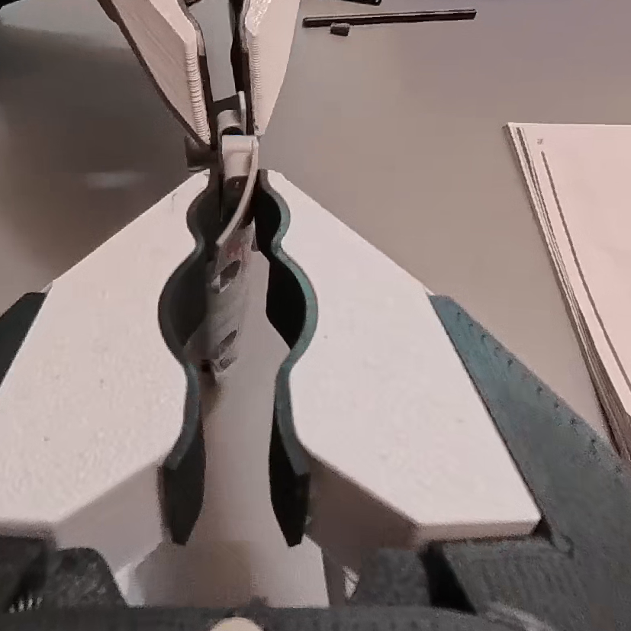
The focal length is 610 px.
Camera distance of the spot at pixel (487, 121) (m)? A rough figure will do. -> 0.29 metres.
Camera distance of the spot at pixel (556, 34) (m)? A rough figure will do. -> 0.33 metres.
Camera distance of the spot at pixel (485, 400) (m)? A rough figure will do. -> 0.08 metres.
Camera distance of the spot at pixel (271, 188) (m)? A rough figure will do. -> 0.12 metres.
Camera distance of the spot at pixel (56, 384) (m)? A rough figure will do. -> 0.08 metres.
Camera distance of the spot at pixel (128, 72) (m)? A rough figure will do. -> 0.29 metres.
